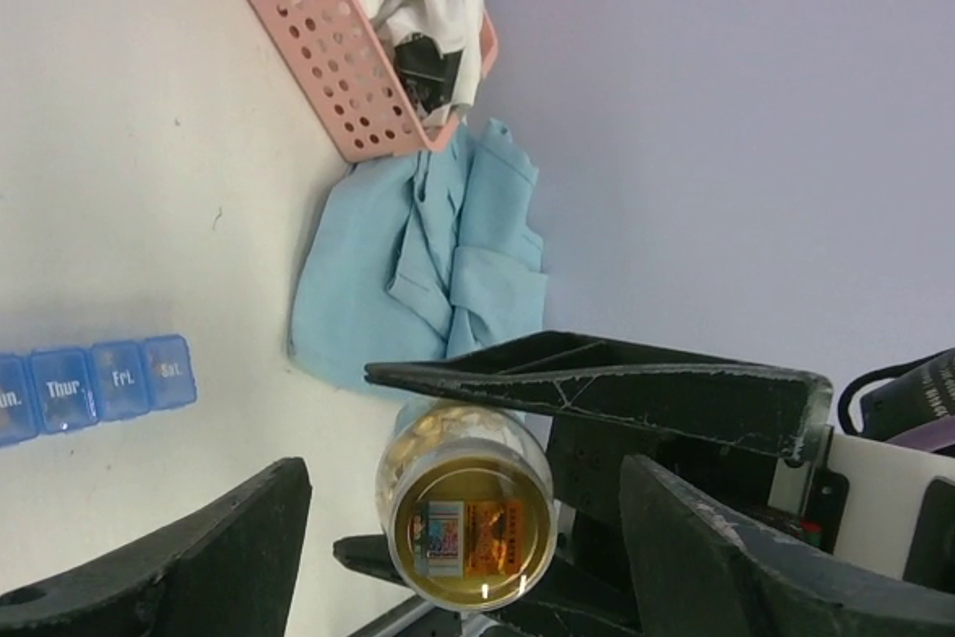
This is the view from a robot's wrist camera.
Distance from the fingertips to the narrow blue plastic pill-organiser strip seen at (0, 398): 23cm.
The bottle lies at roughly 15cm from the camera.
